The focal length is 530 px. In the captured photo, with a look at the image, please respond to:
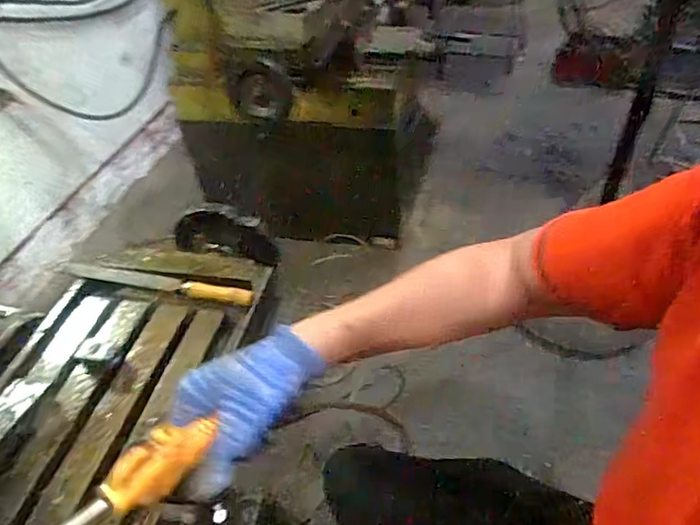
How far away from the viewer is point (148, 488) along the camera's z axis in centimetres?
29.6

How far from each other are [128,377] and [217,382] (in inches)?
9.43

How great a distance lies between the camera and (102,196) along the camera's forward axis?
2.18 metres

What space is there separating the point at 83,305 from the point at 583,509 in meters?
0.65

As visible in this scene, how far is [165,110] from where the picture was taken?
2.41m

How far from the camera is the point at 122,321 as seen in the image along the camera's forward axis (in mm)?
581

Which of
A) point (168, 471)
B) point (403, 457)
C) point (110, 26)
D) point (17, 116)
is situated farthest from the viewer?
point (110, 26)

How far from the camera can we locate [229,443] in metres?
0.33

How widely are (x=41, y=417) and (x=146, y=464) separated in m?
0.28

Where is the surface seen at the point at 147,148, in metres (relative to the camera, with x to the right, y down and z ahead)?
(-0.907, -0.509, 2.373)

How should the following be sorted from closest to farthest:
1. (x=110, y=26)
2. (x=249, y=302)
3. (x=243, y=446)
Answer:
1. (x=243, y=446)
2. (x=249, y=302)
3. (x=110, y=26)

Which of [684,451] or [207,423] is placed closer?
[684,451]

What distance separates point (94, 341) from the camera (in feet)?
1.83

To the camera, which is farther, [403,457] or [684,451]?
[403,457]

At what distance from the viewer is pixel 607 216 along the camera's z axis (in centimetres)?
37.9

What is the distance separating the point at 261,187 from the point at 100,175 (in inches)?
32.96

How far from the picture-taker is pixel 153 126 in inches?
94.21

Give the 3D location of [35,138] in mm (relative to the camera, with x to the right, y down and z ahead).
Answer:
(-1054, -415, 1782)

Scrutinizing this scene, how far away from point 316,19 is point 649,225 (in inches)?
39.98

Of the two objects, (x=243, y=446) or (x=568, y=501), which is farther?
(x=568, y=501)

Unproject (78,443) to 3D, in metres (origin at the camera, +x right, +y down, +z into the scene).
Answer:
(-0.255, 0.170, 0.499)

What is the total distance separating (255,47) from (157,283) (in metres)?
0.83

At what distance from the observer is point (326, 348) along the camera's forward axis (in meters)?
0.39
